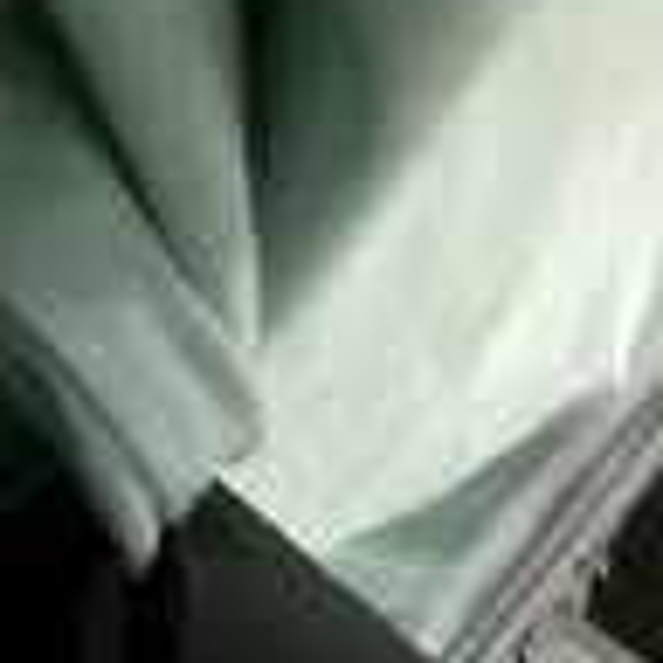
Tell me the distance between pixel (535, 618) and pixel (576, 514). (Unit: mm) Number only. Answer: 47
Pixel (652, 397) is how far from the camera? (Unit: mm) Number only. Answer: 727
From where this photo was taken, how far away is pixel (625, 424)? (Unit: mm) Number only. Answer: 699
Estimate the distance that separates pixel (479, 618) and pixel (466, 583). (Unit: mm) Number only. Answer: 38
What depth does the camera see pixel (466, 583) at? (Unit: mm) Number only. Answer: 566
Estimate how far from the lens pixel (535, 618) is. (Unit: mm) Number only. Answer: 648
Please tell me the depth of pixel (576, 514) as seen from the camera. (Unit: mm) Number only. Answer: 670
